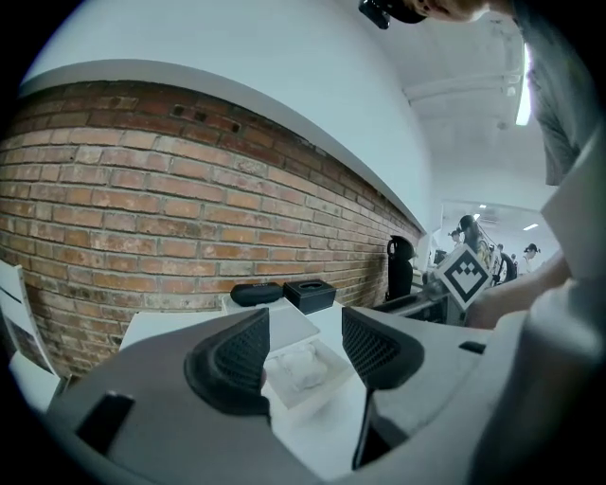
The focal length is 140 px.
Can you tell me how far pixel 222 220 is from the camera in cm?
40.2

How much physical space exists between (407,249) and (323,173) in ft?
2.411

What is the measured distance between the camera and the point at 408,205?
1.072 metres

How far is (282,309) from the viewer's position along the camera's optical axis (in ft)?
1.309

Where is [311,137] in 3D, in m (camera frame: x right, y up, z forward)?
(0.020, 0.381, 0.464)

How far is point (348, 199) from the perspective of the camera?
2.468 ft

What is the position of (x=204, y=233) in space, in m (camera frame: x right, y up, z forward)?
(-0.300, 0.020, 0.375)

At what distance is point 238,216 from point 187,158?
23.5 centimetres

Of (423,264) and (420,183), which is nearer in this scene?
(420,183)

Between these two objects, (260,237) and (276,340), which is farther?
(260,237)

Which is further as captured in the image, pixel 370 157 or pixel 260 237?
pixel 370 157

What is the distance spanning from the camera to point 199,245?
1.212 feet

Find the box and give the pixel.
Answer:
(327, 385)

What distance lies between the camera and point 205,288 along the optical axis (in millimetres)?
393

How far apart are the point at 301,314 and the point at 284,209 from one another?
14.37 inches

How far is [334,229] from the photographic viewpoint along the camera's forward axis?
2.350 ft

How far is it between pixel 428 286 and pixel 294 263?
1.578ft

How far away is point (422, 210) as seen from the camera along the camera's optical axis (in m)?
1.576
